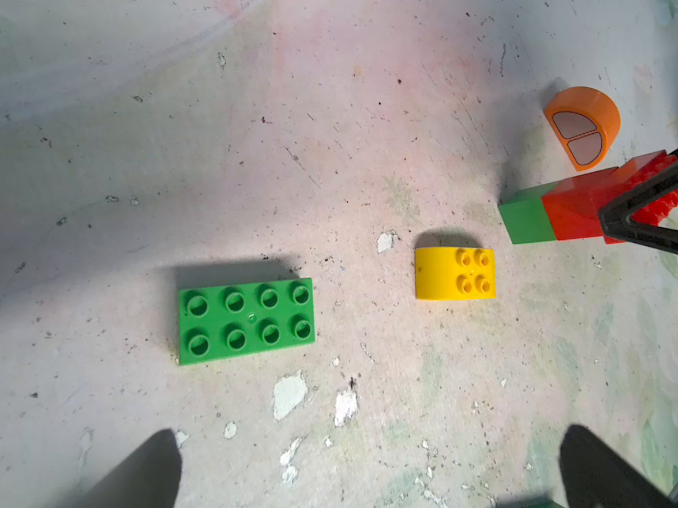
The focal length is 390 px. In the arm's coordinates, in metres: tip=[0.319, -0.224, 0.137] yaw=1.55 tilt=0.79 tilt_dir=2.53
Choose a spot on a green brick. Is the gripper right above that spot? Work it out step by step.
Green brick: at (238, 319)
Spot straight below the gripper: (251, 353)
Gap right in the picture ~ -0.011 m
Gap up in the picture ~ 0.018 m
Picture right, in the arm's axes = (cos(yaw), sin(yaw)) = (cos(1.55), sin(1.55)) = (0.021, 1.000)
Picture up, in the arm's axes = (-sin(yaw), cos(yaw)) = (-1.000, 0.021)
Move = gap right * picture right + gap up * picture up = -0.011 * (0.021, 1.000) + 0.018 * (-1.000, 0.021) = (-0.018, -0.011) m
Goal = tip + move = (0.319, -0.224) + (-0.018, -0.011) = (0.301, -0.235) m
Distance to move = sqrt((-0.018)**2 + (-0.011)**2) = 0.021 m
Lined up (within 0.02 m)? 0.021 >= 0.02, so no
